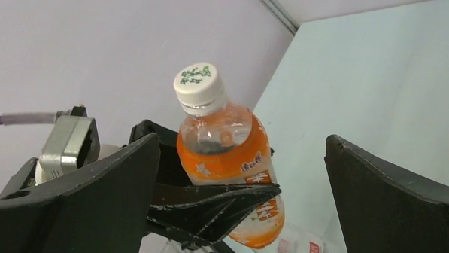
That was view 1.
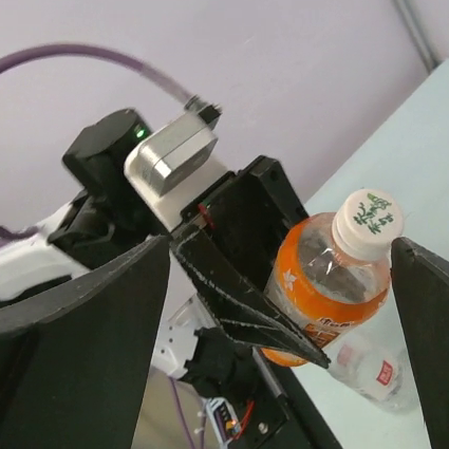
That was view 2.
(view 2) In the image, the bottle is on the right.
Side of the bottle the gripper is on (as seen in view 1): left
